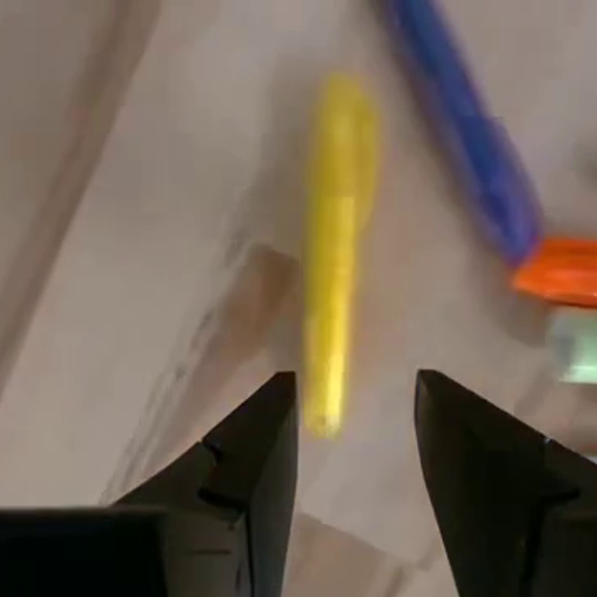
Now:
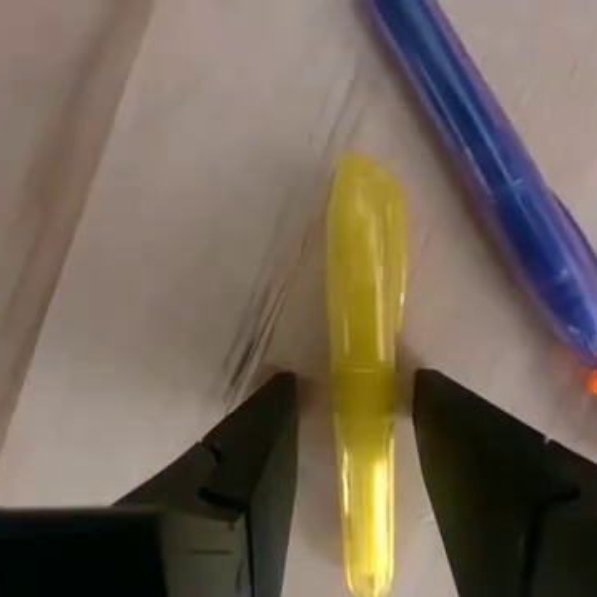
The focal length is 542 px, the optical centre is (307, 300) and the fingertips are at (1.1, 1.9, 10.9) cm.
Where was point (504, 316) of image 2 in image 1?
[451, 221]
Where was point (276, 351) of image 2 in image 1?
[265, 233]
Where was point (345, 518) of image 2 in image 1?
[305, 367]
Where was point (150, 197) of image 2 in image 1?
[174, 103]
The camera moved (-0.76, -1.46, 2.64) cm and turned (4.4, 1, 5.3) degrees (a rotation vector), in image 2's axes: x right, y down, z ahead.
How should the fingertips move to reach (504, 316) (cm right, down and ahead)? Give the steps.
Same point in image 1: (451, 221)
Lens distortion: small
With the camera's turn undone = (451, 221) rotated by (-4.4, -1, -5.3) degrees = (434, 251)
Parallax in x = 434 − 504 = -70 px
Pixels from centre = 434 − 307 = 127 px
Depth = (focal length × move right − pixels from centre × move ahead) / parallax = (542 × (-0.76) − 127 × 2.64) / (-70) = (-411.92 − 335.28) / (-70) = -747.2 / (-70) = 10.7 cm
Right of the camera = (x − centre x) × depth / focal length = (504 − 307) × 10.7 / 542 = 3.9 cm
Down from the camera = (y − centre y) × depth / focal length = (316 − 300) × 10.7 / 542 = 0.3 cm
Offset = (right, down, depth) − fingertips = (3.9, 0.3, 10.7) − (1.1, 1.9, 10.9) = (2.8, -1.6, -0.2) cm
Between the fingers? maybe
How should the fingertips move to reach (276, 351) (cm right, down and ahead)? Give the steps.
Same point in image 1: (265, 233)
Lens distortion: small
With the camera's turn undone = (265, 233) rotated by (-4.4, -1, -5.3) degrees = (252, 279)
Parallax in y = 279 − 351 = -72 px
Pixels from centre = 279 − 300 = -21 px
Depth = (focal length × move down − pixels from centre × move ahead) / parallax = (542 × (-1.46) − (-21) × 2.64) / (-72) = (-791.32 − (-55.44)) / (-72) = -735.88 / (-72) = 10.2 cm
Right of the camera = (x − centre x) × depth / focal length = (276 − 307) × 10.2 / 542 = -0.6 cm
Down from the camera = (y − centre y) × depth / focal length = (351 − 300) × 10.2 / 542 = 1.0 cm
Offset = (right, down, depth) − fingertips = (-0.6, 1.0, 10.2) − (1.1, 1.9, 10.9) = (-1.7, -0.9, -0.7) cm
Between the fingers? maybe
